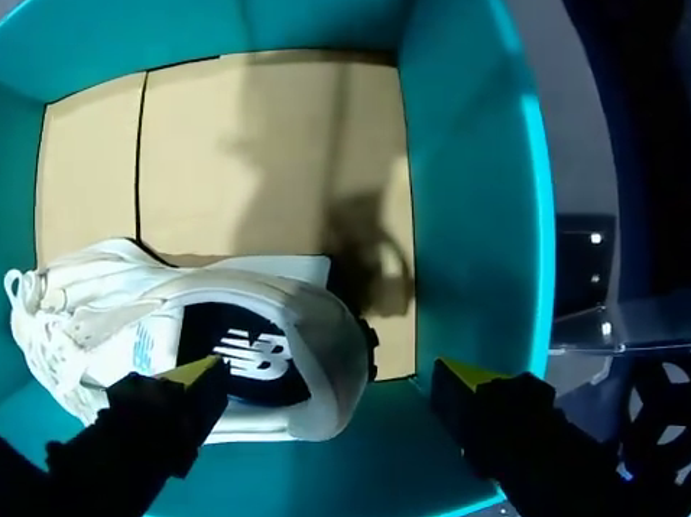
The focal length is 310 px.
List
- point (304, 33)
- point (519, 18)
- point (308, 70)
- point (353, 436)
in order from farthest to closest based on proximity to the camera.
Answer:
point (519, 18), point (308, 70), point (304, 33), point (353, 436)

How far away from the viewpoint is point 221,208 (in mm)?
206

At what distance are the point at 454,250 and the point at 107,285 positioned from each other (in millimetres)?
193

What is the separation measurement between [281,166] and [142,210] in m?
0.116

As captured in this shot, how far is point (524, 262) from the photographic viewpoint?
3.96 inches

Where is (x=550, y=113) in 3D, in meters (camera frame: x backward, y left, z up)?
(-0.238, -0.212, 0.149)

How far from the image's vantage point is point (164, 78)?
0.622 ft

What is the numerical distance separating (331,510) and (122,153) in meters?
0.281

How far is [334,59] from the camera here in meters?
0.206

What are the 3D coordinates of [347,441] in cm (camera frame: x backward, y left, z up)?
(-15.8, -0.1, -10.8)

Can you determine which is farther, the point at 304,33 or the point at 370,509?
the point at 304,33

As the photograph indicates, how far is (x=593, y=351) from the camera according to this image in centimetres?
26.5

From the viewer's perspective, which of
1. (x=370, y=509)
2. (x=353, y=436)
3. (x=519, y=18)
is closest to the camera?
(x=370, y=509)

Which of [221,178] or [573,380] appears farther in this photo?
[573,380]

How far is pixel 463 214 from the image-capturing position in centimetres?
14.7

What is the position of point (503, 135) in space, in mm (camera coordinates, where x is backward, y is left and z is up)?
(-104, -63, 49)

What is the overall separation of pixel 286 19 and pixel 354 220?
157 millimetres

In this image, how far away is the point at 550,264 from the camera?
9.2cm

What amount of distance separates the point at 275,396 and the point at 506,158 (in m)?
0.166

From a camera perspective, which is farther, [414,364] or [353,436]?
[414,364]

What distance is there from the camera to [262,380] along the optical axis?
16.6cm

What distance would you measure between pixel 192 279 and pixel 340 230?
0.382 ft

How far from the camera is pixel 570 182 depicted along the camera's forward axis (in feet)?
0.808
